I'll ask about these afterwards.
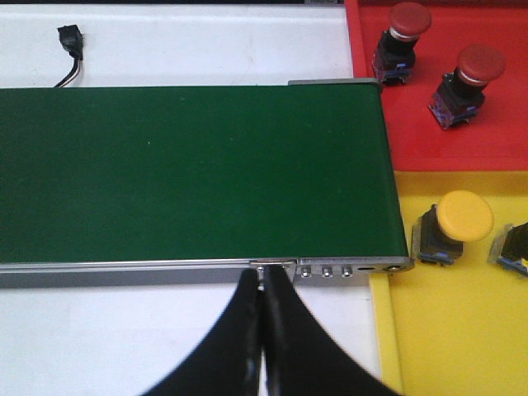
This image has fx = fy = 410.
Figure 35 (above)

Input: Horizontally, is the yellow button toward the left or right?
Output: right
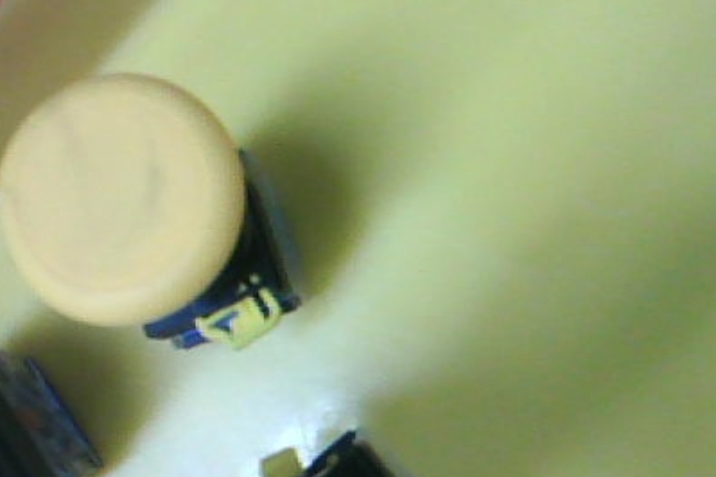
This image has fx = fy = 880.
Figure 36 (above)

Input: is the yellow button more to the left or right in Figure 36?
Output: left
